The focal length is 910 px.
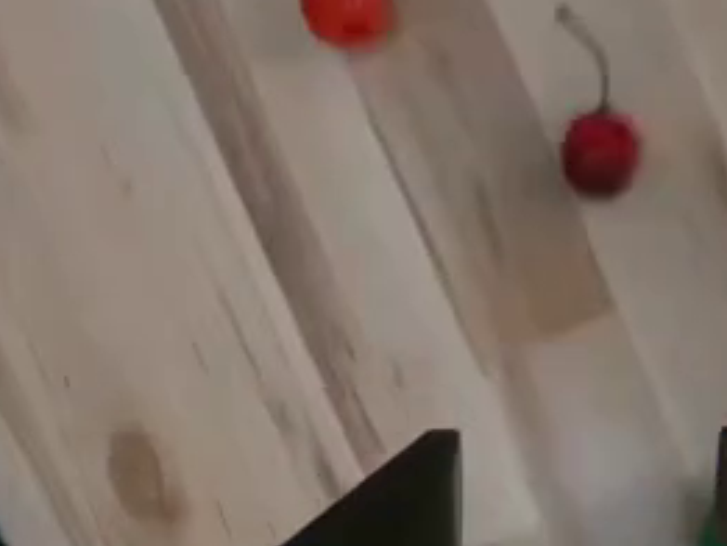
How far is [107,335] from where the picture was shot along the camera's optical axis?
0.937 feet

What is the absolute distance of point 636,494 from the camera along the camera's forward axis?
0.818 ft

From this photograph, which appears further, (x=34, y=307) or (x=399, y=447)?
(x=34, y=307)

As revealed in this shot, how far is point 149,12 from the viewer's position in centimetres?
27.5

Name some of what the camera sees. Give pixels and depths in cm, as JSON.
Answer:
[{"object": "loose cherry", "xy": [600, 149], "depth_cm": 23.3}]

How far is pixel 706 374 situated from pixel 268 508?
135 mm

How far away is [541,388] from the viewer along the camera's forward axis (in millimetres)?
254

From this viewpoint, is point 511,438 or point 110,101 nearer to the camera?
point 511,438

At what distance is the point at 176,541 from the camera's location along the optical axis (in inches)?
11.21

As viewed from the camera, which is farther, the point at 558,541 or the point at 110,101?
the point at 110,101

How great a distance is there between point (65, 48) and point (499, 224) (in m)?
0.136

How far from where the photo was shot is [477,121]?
9.98 inches

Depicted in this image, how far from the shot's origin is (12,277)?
0.957 ft

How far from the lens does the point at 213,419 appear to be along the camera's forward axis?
10.98 inches

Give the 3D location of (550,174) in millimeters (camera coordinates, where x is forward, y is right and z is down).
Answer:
(250, 53, -28)

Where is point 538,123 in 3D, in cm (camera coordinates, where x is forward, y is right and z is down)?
(24.9, 4.9, -4.1)

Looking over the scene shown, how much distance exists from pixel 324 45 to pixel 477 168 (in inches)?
2.18

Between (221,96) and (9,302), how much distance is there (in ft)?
0.297
